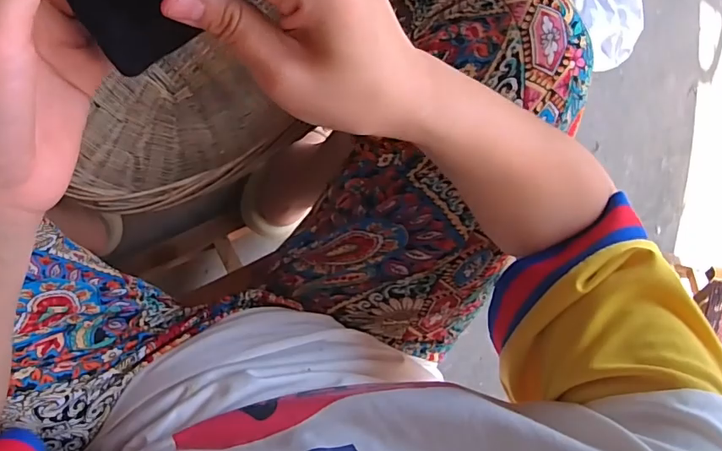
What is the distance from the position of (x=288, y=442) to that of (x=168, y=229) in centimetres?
46.9

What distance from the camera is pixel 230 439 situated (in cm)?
28.7

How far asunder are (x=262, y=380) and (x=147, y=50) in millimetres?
234

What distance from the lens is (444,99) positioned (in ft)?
0.733

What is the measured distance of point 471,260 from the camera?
0.388m

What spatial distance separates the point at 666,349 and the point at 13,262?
318 millimetres

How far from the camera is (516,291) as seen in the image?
32.6 centimetres

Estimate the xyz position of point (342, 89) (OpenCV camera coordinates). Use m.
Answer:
(-0.006, -0.051, 0.191)

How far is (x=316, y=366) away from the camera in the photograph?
355mm

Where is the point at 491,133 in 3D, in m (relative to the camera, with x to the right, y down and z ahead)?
(0.065, -0.041, 0.244)

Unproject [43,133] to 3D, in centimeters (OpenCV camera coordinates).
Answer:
(-12.5, -3.4, 17.5)

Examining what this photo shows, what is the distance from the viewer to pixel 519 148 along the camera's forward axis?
0.259 metres

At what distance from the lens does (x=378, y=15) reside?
0.184 m

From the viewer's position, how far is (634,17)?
80.5 cm

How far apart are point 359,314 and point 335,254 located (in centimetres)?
5.3

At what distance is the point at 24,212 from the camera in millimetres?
173
